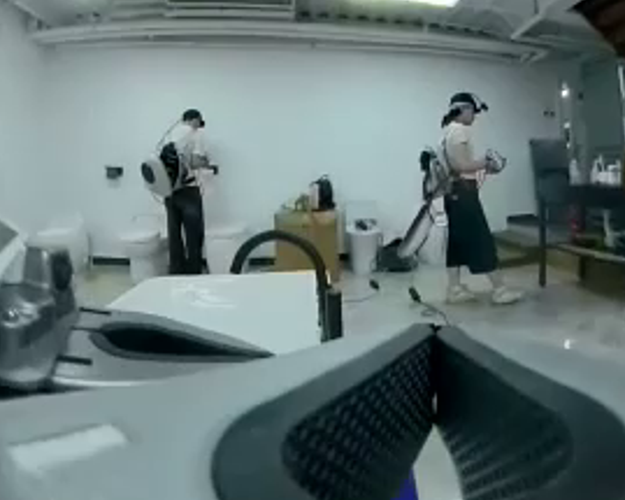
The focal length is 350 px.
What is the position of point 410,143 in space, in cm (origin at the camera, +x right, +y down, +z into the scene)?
(105.4, -118.1, 370.8)

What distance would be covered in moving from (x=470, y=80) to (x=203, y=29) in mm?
3050

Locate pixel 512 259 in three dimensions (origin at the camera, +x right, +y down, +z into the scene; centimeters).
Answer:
(183.0, 16.5, 297.8)

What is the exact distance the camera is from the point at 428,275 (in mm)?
3111

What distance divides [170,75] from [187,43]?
0.395 metres

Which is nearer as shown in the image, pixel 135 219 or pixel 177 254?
pixel 177 254

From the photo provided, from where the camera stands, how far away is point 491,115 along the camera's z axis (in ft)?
11.847

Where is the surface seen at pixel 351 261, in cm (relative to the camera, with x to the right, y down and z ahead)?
(37.4, 11.8, 350.0)

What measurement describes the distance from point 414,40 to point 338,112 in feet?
3.809

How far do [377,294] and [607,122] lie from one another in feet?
7.961

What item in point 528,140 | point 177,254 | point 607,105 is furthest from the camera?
point 528,140

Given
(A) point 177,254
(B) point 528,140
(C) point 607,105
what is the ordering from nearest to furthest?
(C) point 607,105 → (A) point 177,254 → (B) point 528,140

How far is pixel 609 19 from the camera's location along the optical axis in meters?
2.010

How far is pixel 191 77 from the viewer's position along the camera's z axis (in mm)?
3652

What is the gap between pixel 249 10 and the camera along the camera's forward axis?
2940 millimetres

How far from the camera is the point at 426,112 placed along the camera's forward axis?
143.17 inches

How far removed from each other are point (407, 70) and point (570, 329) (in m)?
3.200

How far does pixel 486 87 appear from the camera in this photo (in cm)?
354.7

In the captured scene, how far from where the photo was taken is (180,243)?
3.117 metres

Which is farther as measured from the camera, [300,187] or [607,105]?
[300,187]

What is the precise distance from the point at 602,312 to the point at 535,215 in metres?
2.448

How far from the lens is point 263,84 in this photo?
364.3 cm

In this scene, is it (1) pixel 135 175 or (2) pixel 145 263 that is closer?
(2) pixel 145 263
